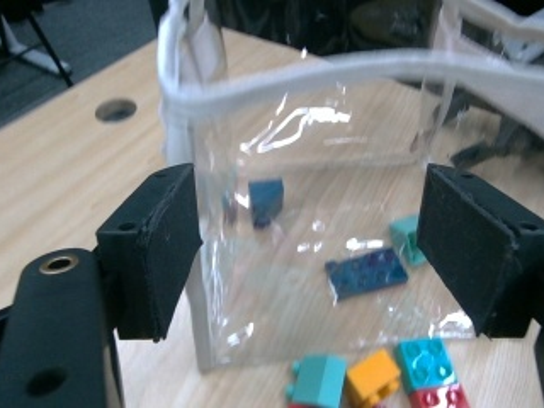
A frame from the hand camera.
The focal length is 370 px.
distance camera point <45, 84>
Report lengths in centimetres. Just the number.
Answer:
168.7
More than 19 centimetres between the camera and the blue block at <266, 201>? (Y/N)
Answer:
Y
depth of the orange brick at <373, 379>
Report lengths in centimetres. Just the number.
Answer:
23.2
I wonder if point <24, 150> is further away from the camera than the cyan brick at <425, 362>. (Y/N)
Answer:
Y
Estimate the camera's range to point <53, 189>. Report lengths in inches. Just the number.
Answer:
15.0
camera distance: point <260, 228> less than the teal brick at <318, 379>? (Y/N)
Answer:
N
